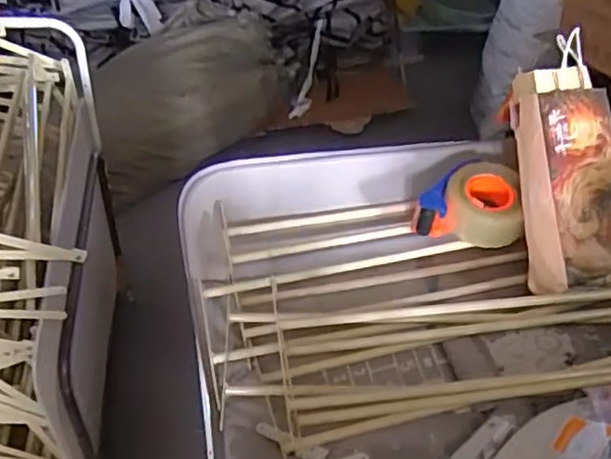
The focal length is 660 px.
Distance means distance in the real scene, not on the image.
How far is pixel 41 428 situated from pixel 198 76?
5.667 ft

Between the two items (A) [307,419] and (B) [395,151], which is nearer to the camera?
(A) [307,419]

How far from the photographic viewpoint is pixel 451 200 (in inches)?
40.47

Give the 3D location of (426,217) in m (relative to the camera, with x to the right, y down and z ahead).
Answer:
(0.194, -0.019, 1.056)

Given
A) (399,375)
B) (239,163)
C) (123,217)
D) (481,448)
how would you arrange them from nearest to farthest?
1. (481,448)
2. (399,375)
3. (239,163)
4. (123,217)

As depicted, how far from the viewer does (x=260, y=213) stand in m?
1.078

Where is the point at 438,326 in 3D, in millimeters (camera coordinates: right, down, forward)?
(193, 141, 949)

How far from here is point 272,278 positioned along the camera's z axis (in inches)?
38.36

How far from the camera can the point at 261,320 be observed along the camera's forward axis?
955 millimetres

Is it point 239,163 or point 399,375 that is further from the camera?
point 239,163

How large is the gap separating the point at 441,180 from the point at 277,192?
0.268 metres

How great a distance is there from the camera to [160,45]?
2725 millimetres

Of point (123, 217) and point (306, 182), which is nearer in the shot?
point (306, 182)

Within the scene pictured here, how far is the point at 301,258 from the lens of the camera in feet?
3.459

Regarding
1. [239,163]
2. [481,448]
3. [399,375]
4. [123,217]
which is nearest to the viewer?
[481,448]

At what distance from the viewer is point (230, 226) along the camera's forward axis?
3.396ft

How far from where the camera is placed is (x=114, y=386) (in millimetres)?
2028

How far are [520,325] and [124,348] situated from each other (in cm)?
140.7

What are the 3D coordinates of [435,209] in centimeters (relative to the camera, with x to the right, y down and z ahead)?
(19.9, -3.0, 101.1)

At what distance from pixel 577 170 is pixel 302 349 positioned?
47.2 centimetres

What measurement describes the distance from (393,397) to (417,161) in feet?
1.447

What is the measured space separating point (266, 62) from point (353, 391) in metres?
2.080

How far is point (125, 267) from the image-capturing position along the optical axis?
212.8 centimetres
